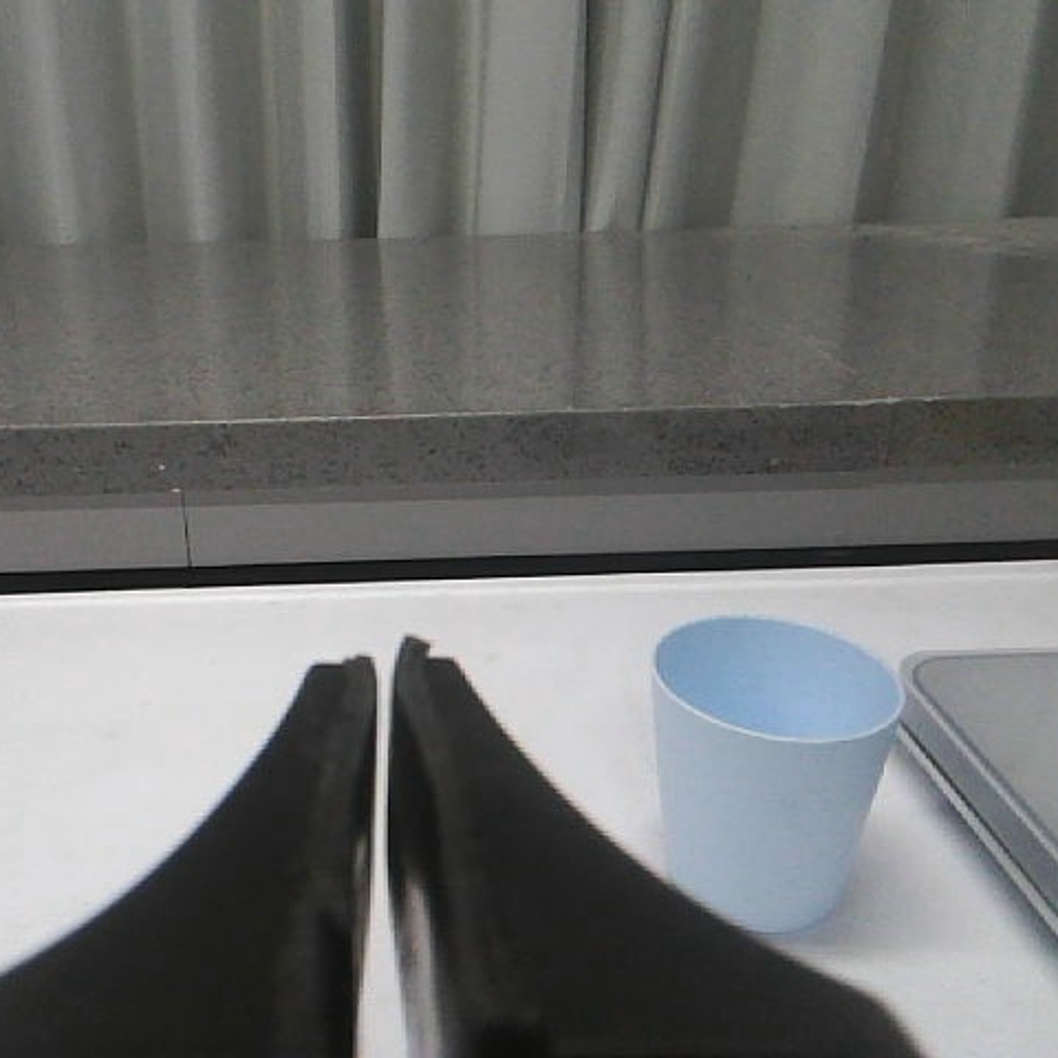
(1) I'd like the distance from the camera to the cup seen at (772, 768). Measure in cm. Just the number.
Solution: 32.0
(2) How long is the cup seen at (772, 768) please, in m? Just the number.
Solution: 0.102
